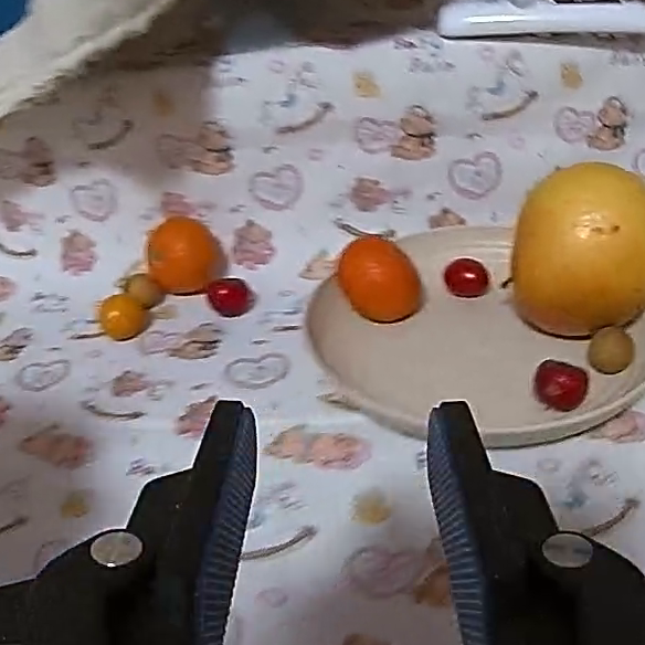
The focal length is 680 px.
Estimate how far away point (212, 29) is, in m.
0.429
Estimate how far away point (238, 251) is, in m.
0.466
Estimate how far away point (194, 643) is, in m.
0.064
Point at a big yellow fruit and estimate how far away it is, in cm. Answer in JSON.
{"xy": [584, 230], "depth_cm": 30.8}
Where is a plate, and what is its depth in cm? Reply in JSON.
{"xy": [462, 349], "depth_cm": 35.3}
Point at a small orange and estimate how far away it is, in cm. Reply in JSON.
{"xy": [376, 274], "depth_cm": 36.5}
